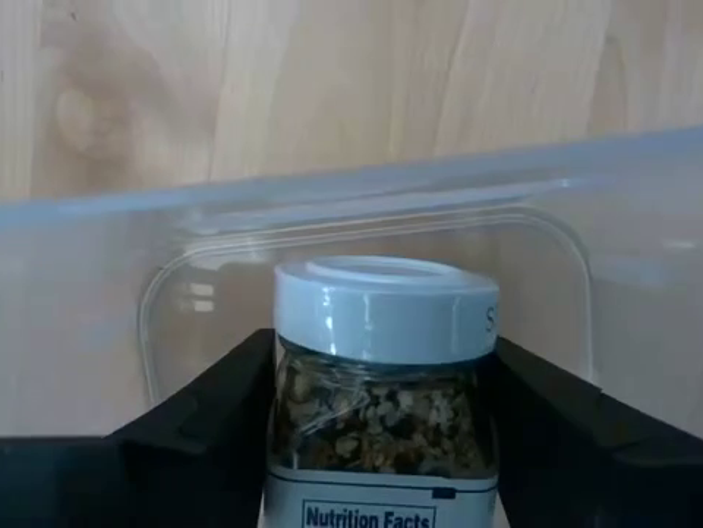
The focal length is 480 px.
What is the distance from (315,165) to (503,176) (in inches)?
1.92

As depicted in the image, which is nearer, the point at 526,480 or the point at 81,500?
the point at 81,500

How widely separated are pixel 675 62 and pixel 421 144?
68 millimetres

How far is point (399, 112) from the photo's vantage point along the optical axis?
0.401 ft

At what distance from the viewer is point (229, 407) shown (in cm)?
6.7

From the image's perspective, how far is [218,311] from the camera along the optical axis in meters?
0.125

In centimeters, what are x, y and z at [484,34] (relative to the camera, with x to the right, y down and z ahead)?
(3.3, -5.7, 12.1)

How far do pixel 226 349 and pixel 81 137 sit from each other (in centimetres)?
6.7

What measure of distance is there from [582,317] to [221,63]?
11.6cm

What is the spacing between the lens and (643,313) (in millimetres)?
135

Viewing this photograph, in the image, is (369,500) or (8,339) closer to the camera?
(369,500)

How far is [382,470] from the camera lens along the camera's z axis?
74 mm

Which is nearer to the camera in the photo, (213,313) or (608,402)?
(608,402)

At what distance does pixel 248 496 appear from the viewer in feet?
0.240

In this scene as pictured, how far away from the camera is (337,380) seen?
76 millimetres

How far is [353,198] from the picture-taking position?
12.4 cm

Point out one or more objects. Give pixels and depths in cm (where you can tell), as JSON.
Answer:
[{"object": "clear tray", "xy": [281, 206]}, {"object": "cap", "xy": [384, 305], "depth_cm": 7.5}]

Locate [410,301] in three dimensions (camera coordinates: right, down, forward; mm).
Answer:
(9, 6, 75)
